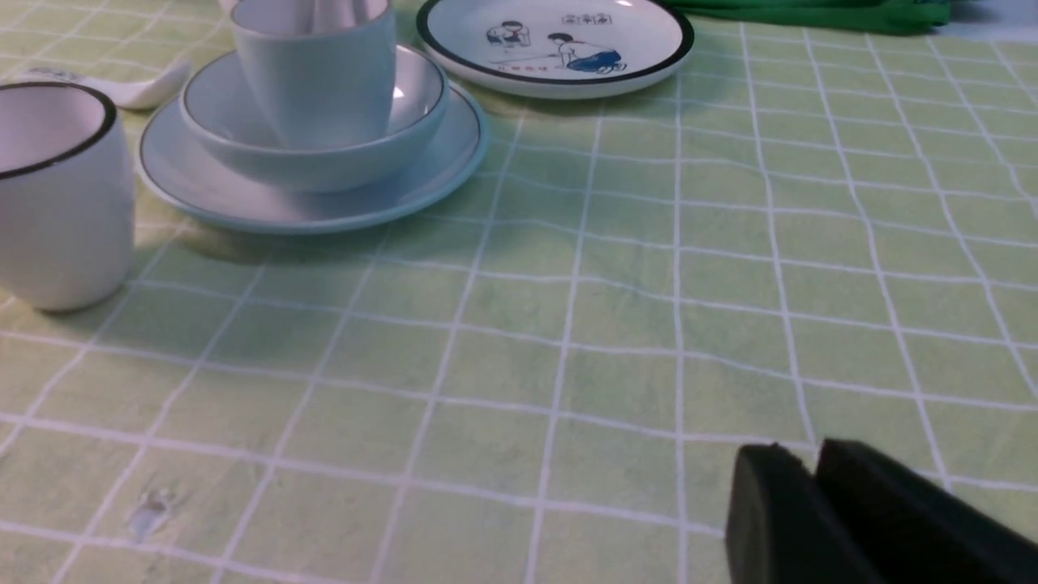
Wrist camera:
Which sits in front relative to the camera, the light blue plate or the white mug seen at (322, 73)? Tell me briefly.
the white mug

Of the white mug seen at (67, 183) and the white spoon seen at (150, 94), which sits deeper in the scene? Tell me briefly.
The white spoon is further away.

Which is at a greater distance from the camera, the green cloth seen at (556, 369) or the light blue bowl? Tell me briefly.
I think the light blue bowl.

